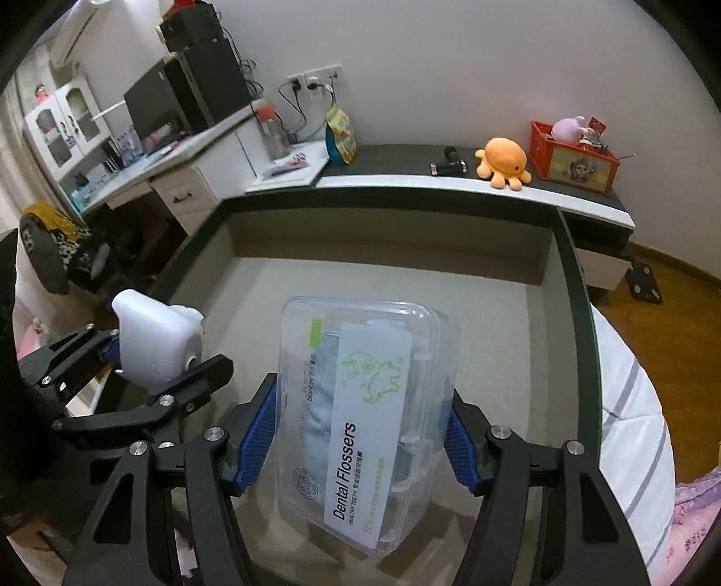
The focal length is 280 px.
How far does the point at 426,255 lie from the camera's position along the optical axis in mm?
196

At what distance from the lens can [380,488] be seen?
0.074 m

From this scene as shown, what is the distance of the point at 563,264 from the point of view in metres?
0.122

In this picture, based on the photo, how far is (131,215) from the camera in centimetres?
132.5

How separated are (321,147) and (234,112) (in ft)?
1.323

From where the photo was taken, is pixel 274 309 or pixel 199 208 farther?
pixel 199 208

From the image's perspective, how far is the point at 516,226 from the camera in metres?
0.157

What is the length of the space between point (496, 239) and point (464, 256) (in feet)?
0.089

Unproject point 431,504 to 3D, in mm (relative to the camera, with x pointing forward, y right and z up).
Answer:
(106, 37, -94)

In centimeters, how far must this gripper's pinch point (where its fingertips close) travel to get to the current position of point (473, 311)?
8.9

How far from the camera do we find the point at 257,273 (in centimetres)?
22.5

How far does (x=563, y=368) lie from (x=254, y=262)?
0.242 metres

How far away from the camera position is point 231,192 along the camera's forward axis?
0.908 metres

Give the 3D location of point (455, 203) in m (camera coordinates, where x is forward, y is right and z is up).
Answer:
(0.166, 0.067, 0.070)

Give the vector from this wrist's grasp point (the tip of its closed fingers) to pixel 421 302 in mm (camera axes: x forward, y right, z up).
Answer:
(46, 42, 41)

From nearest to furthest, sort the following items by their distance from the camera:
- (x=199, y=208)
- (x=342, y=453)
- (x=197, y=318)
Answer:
1. (x=342, y=453)
2. (x=197, y=318)
3. (x=199, y=208)

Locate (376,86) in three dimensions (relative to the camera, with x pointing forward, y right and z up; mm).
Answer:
(814, 85, 856)

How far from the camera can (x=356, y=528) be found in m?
0.075

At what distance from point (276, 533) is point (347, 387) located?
0.106m

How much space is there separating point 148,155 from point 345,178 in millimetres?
1212

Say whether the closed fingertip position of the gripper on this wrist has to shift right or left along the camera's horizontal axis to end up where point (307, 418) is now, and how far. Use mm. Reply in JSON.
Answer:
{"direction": "left", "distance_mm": 17}

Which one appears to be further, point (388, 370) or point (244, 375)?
point (244, 375)

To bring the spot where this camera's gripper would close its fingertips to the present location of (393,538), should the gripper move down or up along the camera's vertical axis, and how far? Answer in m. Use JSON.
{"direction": "down", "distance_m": 0.044}

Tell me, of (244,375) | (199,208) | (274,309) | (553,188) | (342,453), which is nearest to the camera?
(342,453)

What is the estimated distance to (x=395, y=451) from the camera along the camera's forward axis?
0.239 ft

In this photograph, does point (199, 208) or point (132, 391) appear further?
point (199, 208)

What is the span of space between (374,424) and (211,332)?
0.171 m
